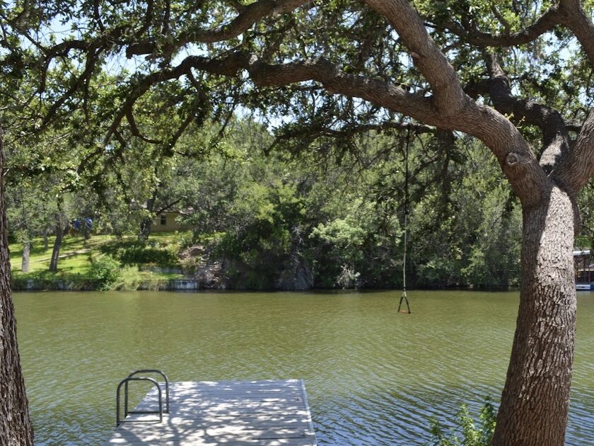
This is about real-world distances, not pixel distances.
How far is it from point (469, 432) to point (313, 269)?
90.5 ft

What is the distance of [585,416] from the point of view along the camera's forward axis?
10088 millimetres

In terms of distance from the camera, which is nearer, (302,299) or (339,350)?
(339,350)

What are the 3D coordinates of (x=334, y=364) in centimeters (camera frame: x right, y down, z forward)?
(83, 312, 1402)

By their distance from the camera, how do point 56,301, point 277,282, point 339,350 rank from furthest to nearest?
point 277,282 → point 56,301 → point 339,350

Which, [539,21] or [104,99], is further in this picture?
[104,99]

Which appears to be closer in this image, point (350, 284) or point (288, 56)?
point (288, 56)

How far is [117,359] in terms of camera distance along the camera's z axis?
14.6m

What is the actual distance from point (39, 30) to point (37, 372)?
8.72 metres

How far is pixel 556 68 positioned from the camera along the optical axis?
9.01 meters

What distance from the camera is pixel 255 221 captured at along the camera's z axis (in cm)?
3237

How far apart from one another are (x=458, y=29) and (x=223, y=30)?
2999mm

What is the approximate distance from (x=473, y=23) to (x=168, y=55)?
134 inches

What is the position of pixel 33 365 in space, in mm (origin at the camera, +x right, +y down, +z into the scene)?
(-5719, 3093, 13800)

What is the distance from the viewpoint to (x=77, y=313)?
74.1 ft

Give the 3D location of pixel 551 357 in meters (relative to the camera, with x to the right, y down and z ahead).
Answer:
(1.77, 0.94, 4.45)

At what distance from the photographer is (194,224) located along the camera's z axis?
3452cm

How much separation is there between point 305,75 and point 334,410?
6613 mm

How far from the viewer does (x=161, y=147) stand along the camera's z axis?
9.24m

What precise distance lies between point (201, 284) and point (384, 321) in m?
14.8

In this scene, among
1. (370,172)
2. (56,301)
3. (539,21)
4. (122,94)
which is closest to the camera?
(539,21)

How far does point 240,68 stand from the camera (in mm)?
6210

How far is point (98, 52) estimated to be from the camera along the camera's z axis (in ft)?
22.3
